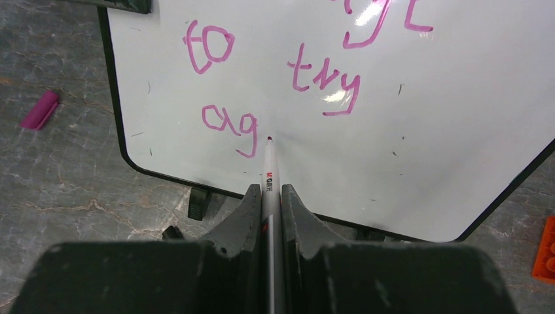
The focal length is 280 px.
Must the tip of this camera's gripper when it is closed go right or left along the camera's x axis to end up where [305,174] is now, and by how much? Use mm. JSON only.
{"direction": "right", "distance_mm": 24}

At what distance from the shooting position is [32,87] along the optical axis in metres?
0.281

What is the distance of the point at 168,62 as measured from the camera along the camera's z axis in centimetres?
18.4

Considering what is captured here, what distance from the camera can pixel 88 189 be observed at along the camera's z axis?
0.261 meters

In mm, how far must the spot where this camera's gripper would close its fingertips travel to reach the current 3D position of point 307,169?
72

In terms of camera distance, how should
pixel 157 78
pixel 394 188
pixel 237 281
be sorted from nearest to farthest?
pixel 237 281
pixel 157 78
pixel 394 188

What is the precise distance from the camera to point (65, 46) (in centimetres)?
29.4

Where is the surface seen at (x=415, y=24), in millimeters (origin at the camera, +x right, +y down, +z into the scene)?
(75, -72, 151)

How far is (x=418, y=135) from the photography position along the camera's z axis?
0.186 m

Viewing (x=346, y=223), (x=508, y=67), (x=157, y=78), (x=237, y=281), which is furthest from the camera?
(x=346, y=223)

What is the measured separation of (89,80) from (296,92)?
23.1cm

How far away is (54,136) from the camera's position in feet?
0.890

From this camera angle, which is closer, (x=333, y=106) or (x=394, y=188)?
(x=333, y=106)

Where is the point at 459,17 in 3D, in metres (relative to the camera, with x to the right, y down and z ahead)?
(0.095, -0.073, 0.146)

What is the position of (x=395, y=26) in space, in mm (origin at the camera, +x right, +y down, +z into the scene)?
(65, -72, 153)

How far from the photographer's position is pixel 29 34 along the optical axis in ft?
0.966

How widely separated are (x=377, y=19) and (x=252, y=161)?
12.6 centimetres

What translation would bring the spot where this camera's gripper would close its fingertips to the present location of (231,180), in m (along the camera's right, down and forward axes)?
(-0.036, 0.001, 0.085)

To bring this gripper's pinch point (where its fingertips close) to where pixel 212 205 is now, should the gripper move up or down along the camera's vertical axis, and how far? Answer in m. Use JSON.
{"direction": "down", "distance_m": 0.027}

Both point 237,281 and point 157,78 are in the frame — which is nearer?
point 237,281

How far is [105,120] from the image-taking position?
0.278m

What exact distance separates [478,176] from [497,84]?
2.69 inches

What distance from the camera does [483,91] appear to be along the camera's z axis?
165mm

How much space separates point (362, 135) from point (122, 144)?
190mm

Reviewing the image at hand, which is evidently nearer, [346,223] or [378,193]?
[378,193]

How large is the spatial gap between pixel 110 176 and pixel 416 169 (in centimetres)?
26.5
